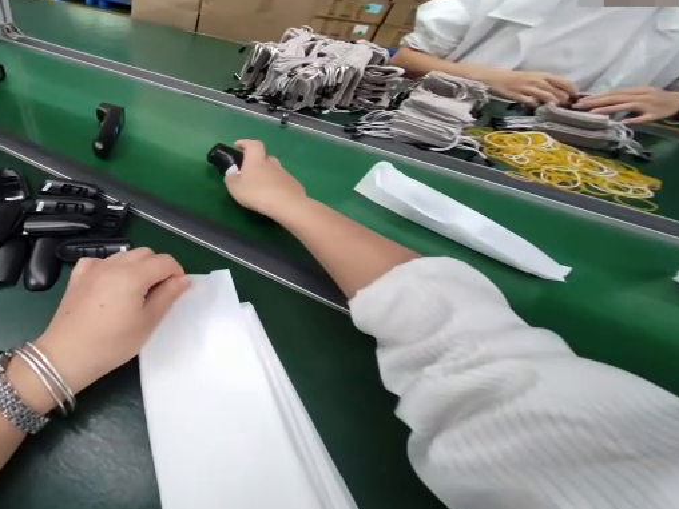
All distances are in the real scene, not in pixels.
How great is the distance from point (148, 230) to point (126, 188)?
88mm

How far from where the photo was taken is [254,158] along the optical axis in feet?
1.482

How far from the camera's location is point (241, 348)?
337mm

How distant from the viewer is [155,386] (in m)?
0.289

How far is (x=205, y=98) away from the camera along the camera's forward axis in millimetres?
657

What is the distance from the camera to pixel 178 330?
307mm

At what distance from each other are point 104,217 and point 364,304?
253 millimetres

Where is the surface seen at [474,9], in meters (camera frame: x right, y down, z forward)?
(0.262, -0.631, 0.912)

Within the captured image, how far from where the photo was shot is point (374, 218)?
0.554m

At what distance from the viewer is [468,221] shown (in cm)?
54.5

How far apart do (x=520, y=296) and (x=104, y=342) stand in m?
0.429

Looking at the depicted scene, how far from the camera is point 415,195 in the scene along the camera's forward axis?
54.3 cm

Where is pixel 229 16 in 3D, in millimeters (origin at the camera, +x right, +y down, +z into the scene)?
(-229, -806, 973)

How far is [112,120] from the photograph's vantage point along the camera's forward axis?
503 mm

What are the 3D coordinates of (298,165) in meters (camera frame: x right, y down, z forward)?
(-0.047, -0.161, 0.611)
